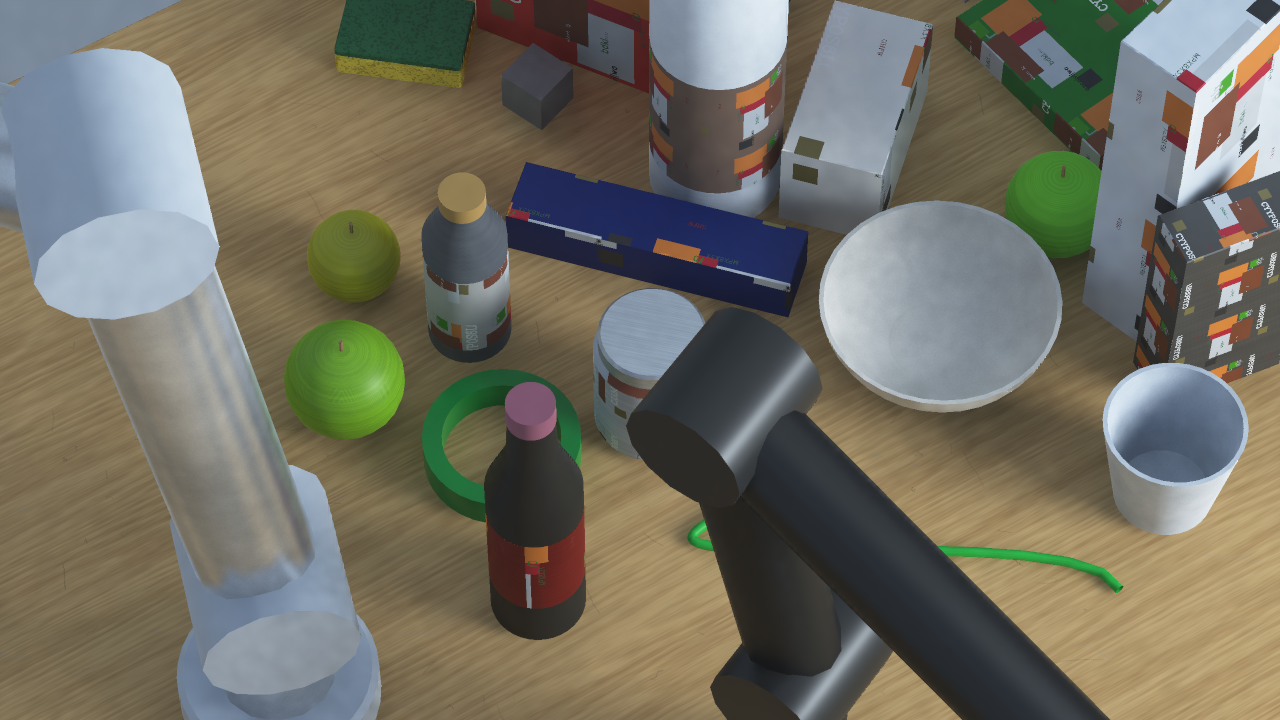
How much distance lies between the spot at pixel x=693, y=492 and the bottle located at x=535, y=522, point to point?
Options: 0.28 m | 0.19 m
0.28 m
Which would the camera see as farther away: the spot at pixel x=693, y=492 or the bowl located at x=940, y=305?
Options: the spot at pixel x=693, y=492 | the bowl located at x=940, y=305
the bowl located at x=940, y=305
dist the bowl located at x=940, y=305 to the spot at pixel x=622, y=8?
Options: 0.14 m | 0.29 m | 0.20 m
0.29 m
What is the distance between the camera and the spot at pixel x=1132, y=205?
Options: 1.90 m | 2.83 m | 4.23 m | 1.27 m
2.83 m
distance from the spot at pixel x=1132, y=205 to the box located at x=1216, y=284?
Options: 0.02 m | 0.03 m | 0.16 m | 0.07 m
0.07 m
I want to know how far the bottle located at x=535, y=522 is from the camera.
Options: 1.36 m | 2.70 m | 5.36 m | 10.62 m
2.70 m
